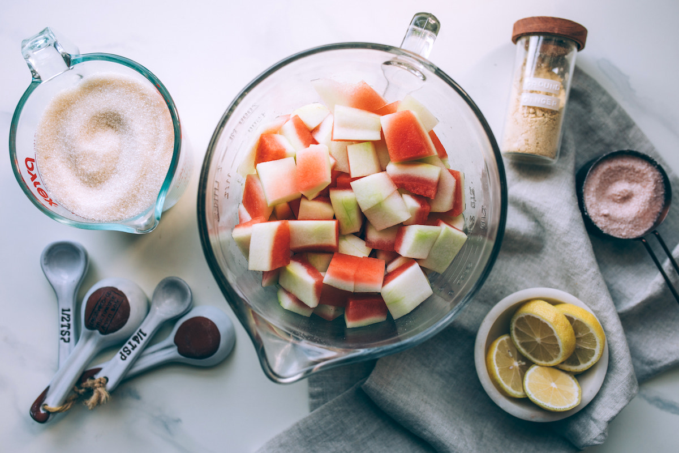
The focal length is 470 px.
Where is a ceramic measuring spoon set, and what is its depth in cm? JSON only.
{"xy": [123, 327], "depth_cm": 35.6}
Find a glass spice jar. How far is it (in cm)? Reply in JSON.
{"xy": [540, 86], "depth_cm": 35.1}
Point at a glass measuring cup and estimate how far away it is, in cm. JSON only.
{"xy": [295, 89], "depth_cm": 32.4}
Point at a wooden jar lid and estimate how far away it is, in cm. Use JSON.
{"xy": [550, 28], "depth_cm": 34.8}
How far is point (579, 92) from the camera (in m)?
0.378
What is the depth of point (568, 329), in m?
0.324
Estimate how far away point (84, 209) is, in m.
0.324
